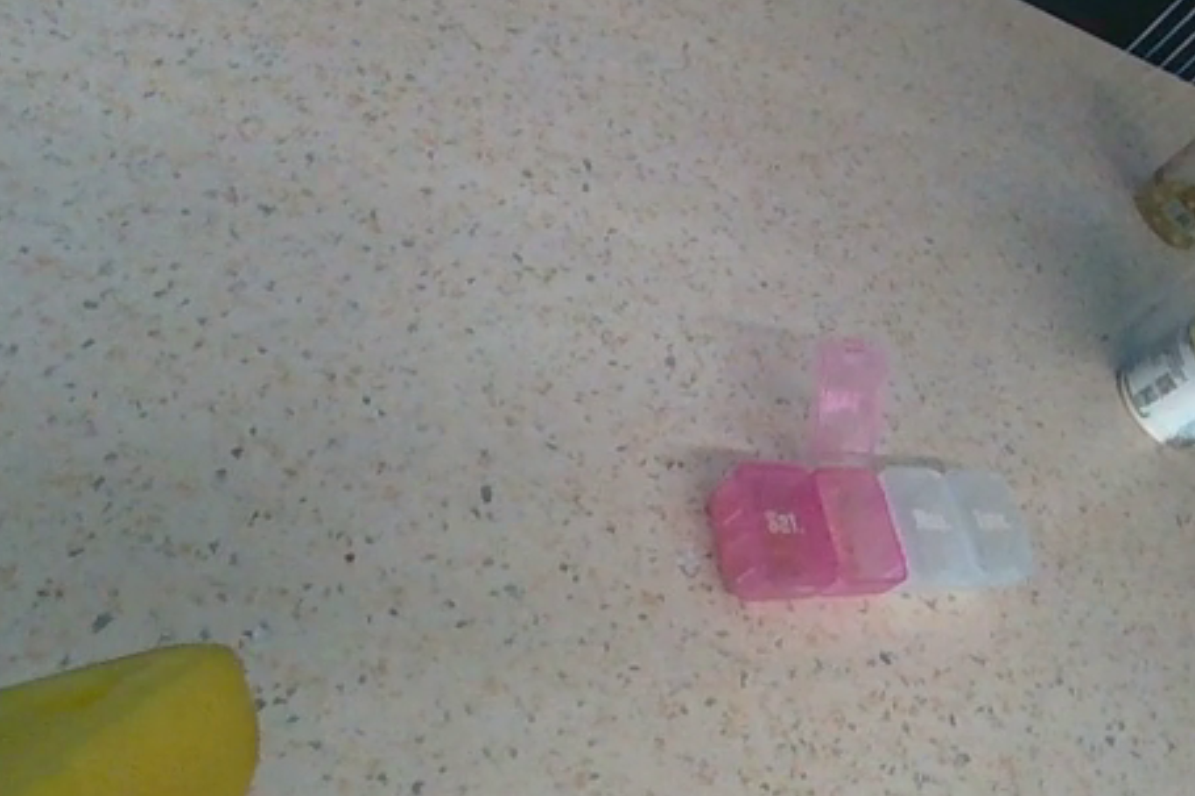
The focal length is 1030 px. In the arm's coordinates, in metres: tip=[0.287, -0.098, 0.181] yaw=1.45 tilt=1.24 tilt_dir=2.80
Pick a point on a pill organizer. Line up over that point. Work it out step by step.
Pill organizer: at (857, 531)
Spot straight below the gripper: below the picture
Offset right in the picture ≈ 0.127 m
Offset up in the picture ≈ 0.124 m
Picture right, in the arm's axes = (cos(yaw), sin(yaw)) = (cos(1.45), sin(1.45)) = (0.121, 0.993)
Picture up, in the arm's axes = (-sin(yaw), cos(yaw)) = (-0.993, 0.121)
Move = offset right * picture right + offset up * picture up = 0.127 * (0.121, 0.993) + 0.124 * (-0.993, 0.121) = (-0.108, 0.141) m
Goal = tip + move = (0.287, -0.098) + (-0.108, 0.141) = (0.179, 0.043) m
Distance to move = sqrt((-0.108)^2 + 0.141^2) = 0.178 m
Lined up already (within 0.02 m)? 0.178 >= 0.02, so no
